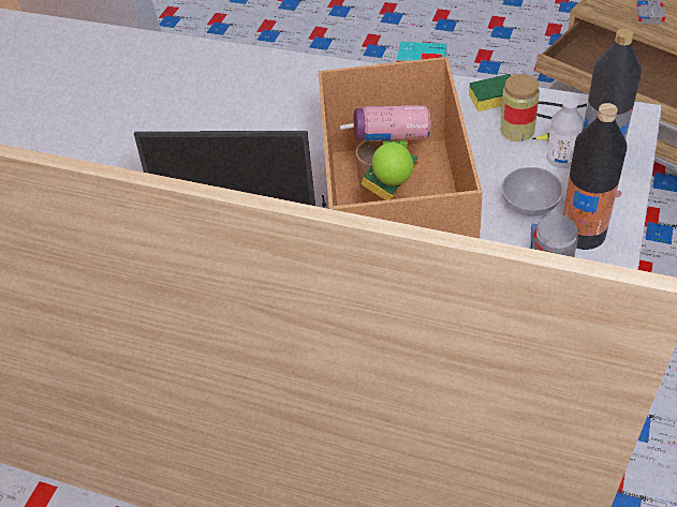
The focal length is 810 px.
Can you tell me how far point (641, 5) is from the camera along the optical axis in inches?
96.06

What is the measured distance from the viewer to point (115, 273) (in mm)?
1184

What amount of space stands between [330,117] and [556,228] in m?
0.543

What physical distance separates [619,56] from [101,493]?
1.591m

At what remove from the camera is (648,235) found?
2.451m

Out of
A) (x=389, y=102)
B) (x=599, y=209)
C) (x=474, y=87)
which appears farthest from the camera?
(x=474, y=87)

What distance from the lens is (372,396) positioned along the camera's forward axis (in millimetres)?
1203

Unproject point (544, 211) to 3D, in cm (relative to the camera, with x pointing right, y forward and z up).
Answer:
(39.9, 156.4, 8.1)

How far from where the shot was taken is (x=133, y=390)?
4.900ft

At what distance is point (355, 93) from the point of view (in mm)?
1656

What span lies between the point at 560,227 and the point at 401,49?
53.5 cm

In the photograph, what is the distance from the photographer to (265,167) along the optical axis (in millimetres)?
1572

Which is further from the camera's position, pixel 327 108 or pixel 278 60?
pixel 278 60

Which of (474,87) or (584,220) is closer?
(584,220)

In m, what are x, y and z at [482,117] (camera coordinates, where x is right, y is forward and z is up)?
(0.322, 1.811, 0.306)

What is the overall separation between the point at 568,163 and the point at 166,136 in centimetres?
81.3

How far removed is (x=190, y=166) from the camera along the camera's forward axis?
62.60 inches
